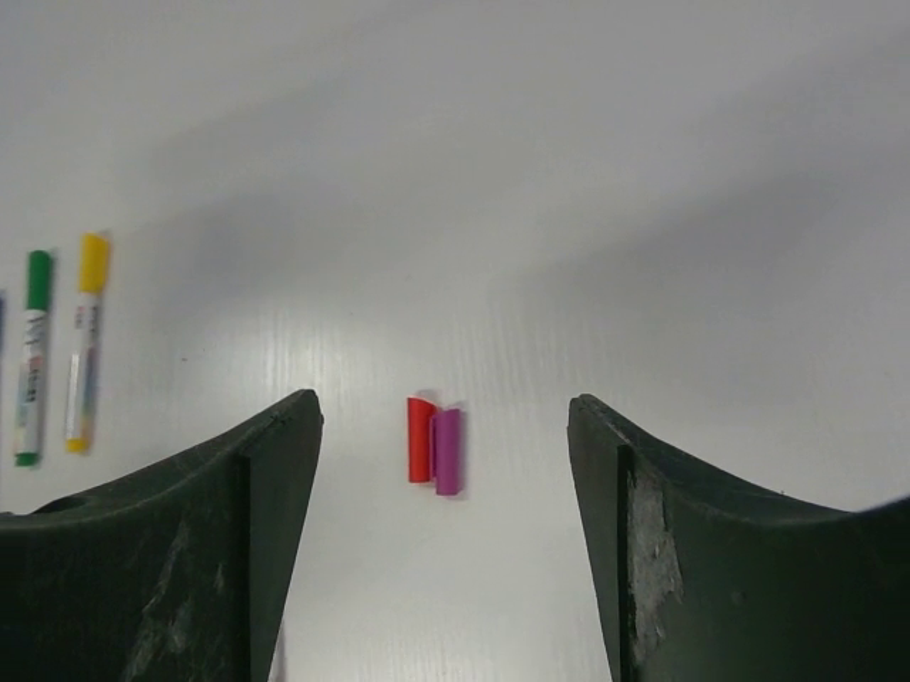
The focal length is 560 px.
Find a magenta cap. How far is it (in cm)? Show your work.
Pixel: (447, 422)
Edges: (446, 409), (446, 495)
Span in the image = 495 - 409 = 86 px
Real span: about 4.1 cm
Distance = focal length * real span / span in the image = 560 * 4.1 / 86 = 26.7 cm
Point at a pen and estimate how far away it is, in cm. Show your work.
Pixel: (95, 247)
Edges: (76, 452), (96, 234)
Span in the image = sqrt((96 - 76)^2 + (452 - 234)^2) = 219 px
Real span: about 14.1 cm
Distance = focal length * real span / span in the image = 560 * 14.1 / 219 = 36.1 cm
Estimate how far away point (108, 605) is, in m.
0.06
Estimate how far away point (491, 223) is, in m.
0.30
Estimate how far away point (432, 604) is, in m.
0.26
